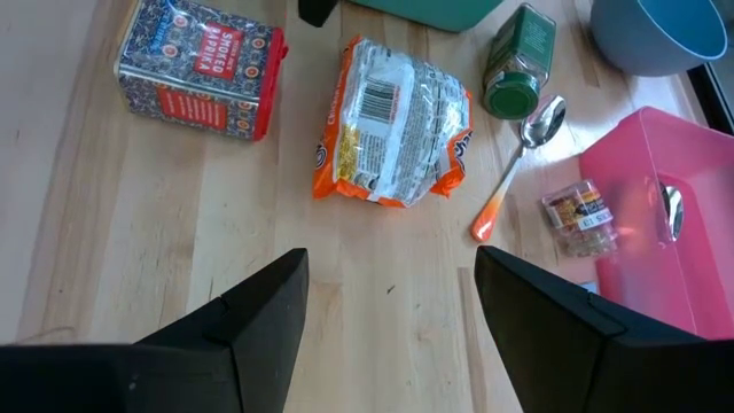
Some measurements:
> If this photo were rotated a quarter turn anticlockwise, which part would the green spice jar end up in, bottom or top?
top
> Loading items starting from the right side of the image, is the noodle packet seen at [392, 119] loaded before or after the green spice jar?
after
